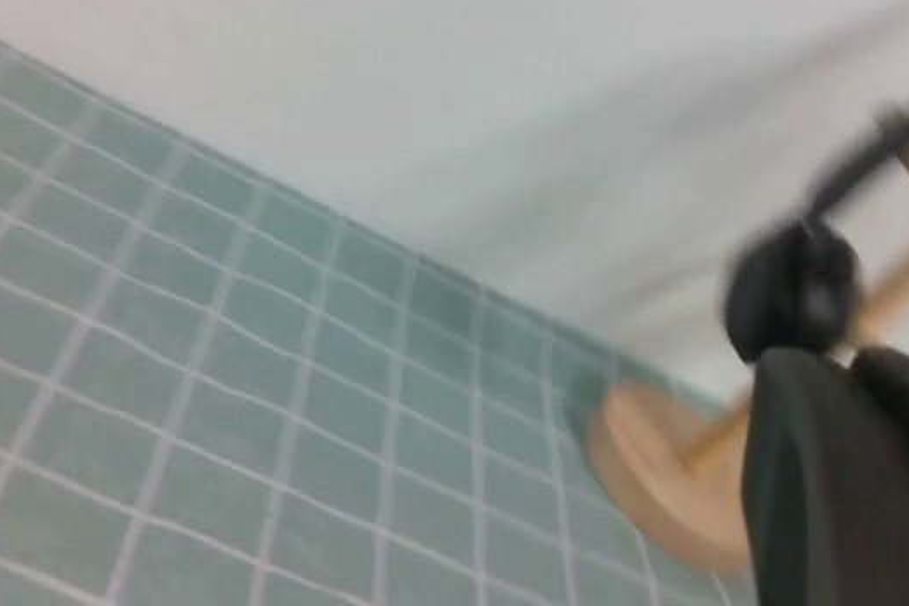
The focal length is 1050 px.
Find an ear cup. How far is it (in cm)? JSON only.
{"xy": [794, 282], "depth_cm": 47.0}
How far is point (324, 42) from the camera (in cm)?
57.2
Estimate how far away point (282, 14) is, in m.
0.566
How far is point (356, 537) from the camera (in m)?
0.445
